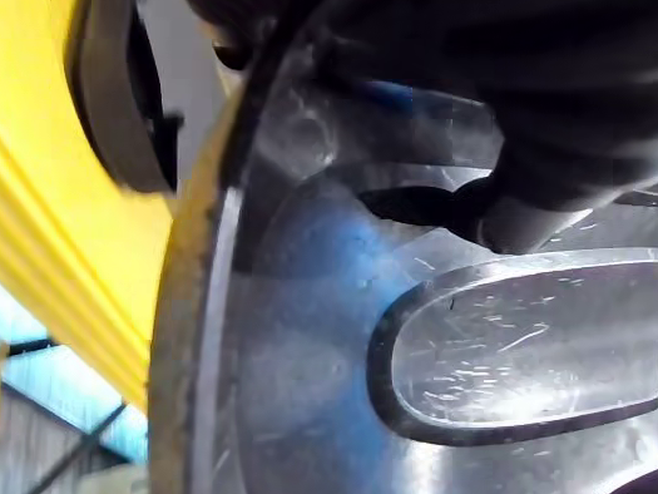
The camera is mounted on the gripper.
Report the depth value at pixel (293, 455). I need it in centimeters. Pixel (293, 455) sits about 10 centimeters away.
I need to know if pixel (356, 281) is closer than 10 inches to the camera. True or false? true
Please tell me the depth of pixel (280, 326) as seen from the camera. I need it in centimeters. That's 10 centimeters.
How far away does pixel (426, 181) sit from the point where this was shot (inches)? I'd say 5 inches.
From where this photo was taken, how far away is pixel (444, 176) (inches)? Roughly 5 inches.
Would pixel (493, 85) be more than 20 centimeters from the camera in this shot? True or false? false
